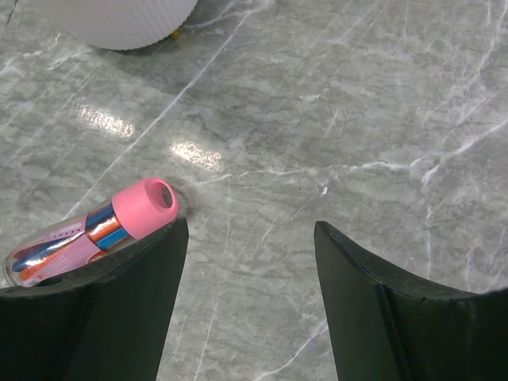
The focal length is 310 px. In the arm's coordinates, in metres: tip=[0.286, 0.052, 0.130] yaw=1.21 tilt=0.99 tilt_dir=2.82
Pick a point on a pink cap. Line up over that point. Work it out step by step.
Pink cap: at (144, 210)
Spot straight below the gripper: (262, 226)
Offset right in the image ≈ -0.087 m
Offset up in the image ≈ 0.011 m
Image right, in the arm's axes = (cos(yaw), sin(yaw)) = (cos(1.21), sin(1.21)) = (0.353, 0.936)
Image up, in the arm's axes = (-sin(yaw), cos(yaw)) = (-0.936, 0.353)
Move = offset right × image right + offset up × image up = -0.087 × (0.353, 0.936) + 0.011 × (-0.936, 0.353) = (-0.041, -0.078) m
Target = tip + move = (0.286, 0.052) + (-0.041, -0.078) = (0.245, -0.026) m
Length of the move = √((-0.041)² + (-0.078)²) = 0.088 m
Already lined up (within 0.02 m)? 0.088 ≥ 0.02, so no
